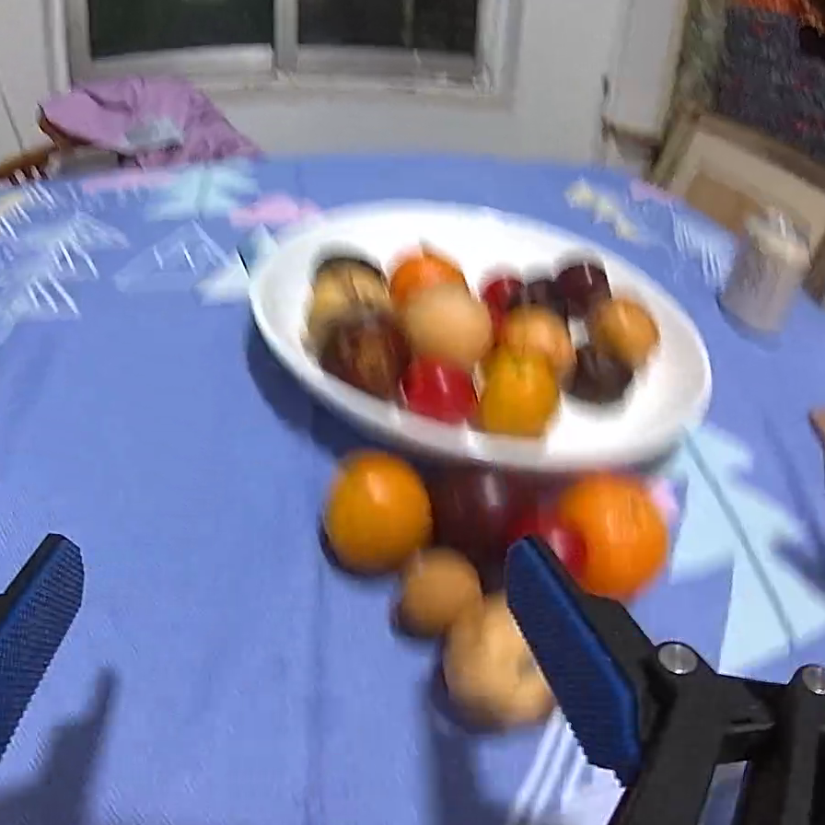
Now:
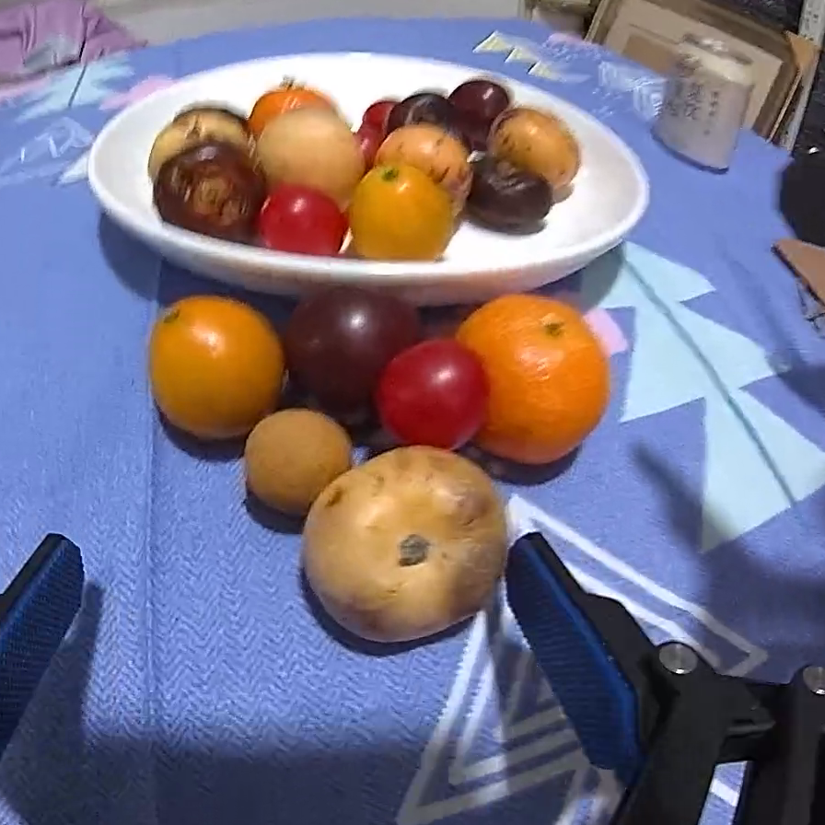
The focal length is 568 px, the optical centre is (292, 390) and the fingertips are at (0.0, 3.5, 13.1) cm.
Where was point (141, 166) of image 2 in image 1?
[296, 309]
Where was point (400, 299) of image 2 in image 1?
[521, 474]
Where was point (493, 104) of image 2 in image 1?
[593, 291]
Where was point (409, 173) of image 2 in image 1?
[532, 363]
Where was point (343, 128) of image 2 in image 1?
[474, 304]
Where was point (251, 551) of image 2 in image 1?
[399, 657]
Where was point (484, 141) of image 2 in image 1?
[581, 318]
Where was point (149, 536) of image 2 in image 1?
[314, 641]
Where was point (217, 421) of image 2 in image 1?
[380, 559]
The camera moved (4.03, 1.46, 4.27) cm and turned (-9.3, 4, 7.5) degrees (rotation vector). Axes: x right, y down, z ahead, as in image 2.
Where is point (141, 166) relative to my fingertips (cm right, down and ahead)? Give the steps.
Same point in image 1: (296, 309)
Lens distortion: too large to triangulate
Estimated depth ≈ 25.1 cm
Right of the camera ≈ -7.3 cm
Down from the camera ≈ -10.8 cm
From the fingertips = (right, down, depth) - fingertips = (-7.3, -10.8, 25.1) - (0.0, 3.5, 13.1) = (-7.3, -14.3, 12.0) cm
Between the fingers? no
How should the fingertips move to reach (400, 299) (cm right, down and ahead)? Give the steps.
Same point in image 1: (521, 474)
Lens distortion: too large to triangulate
Estimated depth ≈ 15.4 cm
Right of the camera = (x - centre x) · depth / focal length = (400 - 292) · 15.4 / 568 = 2.9 cm
Down from the camera = (y - centre y) · depth / focal length = (299 - 390) · 15.4 / 568 = -2.5 cm
From the fingertips = (right, down, depth) - fingertips = (2.9, -2.5, 15.4) - (0.0, 3.5, 13.1) = (2.9, -6.0, 2.3) cm
Between the fingers? no
